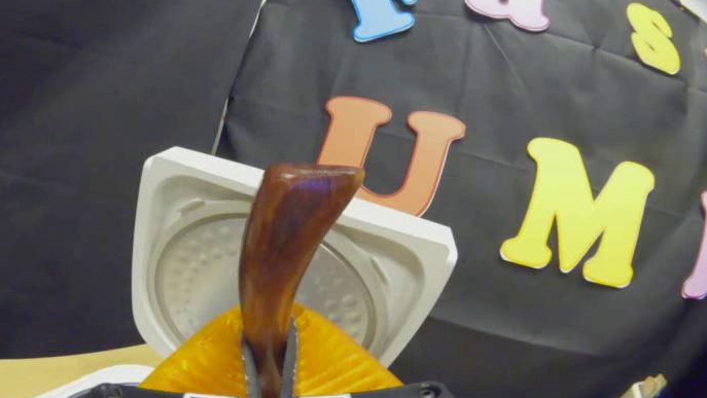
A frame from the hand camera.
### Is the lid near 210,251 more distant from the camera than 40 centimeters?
no

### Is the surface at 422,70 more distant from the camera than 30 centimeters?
yes

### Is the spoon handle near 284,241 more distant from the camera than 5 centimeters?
yes

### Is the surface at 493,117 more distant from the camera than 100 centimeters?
no

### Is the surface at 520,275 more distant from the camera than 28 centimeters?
yes

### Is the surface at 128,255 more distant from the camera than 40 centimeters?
yes

